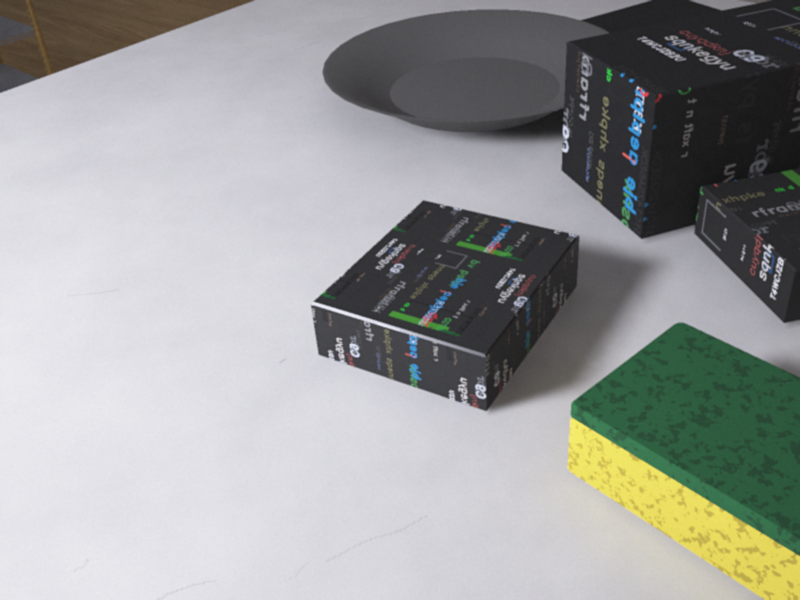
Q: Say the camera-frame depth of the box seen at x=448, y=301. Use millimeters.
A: About 343 mm
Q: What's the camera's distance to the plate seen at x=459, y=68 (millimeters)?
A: About 601 mm
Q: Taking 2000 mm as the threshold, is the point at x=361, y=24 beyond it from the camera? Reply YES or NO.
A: NO
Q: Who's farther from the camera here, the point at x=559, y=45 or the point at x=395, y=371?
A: The point at x=559, y=45
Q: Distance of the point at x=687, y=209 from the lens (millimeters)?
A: About 418 mm
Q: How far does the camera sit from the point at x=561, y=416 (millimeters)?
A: About 327 mm
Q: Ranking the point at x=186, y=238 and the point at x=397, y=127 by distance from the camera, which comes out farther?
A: The point at x=397, y=127
